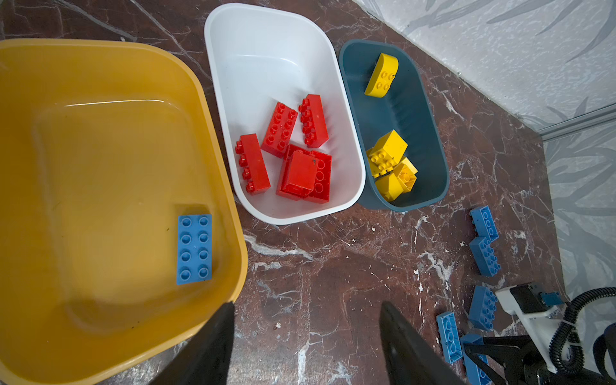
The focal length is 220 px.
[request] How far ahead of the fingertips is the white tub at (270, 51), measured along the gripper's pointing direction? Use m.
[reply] Estimated 0.303 m.
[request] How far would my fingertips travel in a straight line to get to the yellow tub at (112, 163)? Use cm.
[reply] About 25.1 cm straight-line.
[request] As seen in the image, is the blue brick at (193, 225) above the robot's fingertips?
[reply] Yep.
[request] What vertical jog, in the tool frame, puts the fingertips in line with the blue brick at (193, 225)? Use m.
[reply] It's 0.043 m down.
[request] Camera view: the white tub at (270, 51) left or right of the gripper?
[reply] Left, as far as I can tell.
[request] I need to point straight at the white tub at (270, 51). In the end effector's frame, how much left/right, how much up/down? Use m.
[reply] The gripper should go 0.048 m left and 0.118 m up.
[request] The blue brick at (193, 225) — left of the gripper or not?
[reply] Yep
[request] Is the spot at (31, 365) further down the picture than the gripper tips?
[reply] Yep.
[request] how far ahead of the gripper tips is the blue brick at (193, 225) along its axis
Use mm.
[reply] Still 128 mm.
